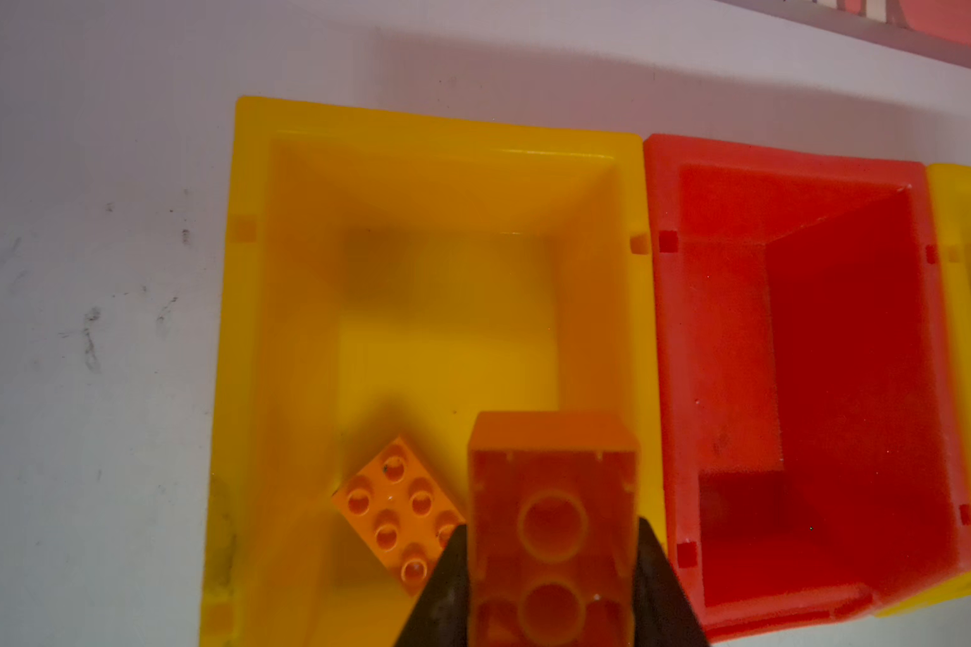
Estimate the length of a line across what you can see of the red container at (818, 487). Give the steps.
Physical size ≈ 19.2 cm
Edges: (768, 149), (832, 621)
Size in the image = √((832 - 768)² + (621 - 149)²) = 476 px
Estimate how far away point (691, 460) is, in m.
0.134
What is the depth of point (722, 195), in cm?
17.1
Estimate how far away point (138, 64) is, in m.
0.183
